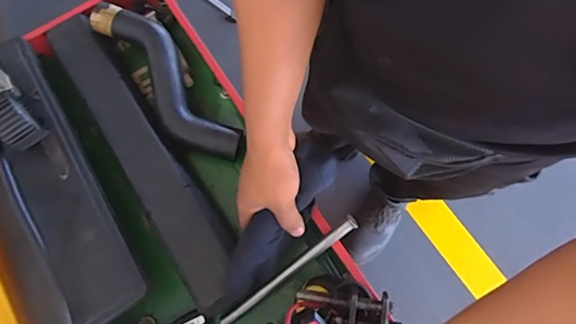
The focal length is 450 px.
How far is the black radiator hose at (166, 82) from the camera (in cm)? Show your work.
Opposite edges: (110, 4), (222, 158)
True span ≈ 27.8 cm
Span in the image = sqrt((222 - 110)^2 + (158 - 4)^2) = 190 px
Depth = focal length * true span / span in the image = 450 * 27.8 / 190 = 65.8 cm
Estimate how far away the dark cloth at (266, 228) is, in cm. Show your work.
Opposite edges: (324, 143), (227, 304)
True span ≈ 22.7 cm
Span in the image = sqrt((324 - 227)^2 + (304 - 143)^2) = 188 px
Depth = focal length * true span / span in the image = 450 * 22.7 / 188 = 54.3 cm
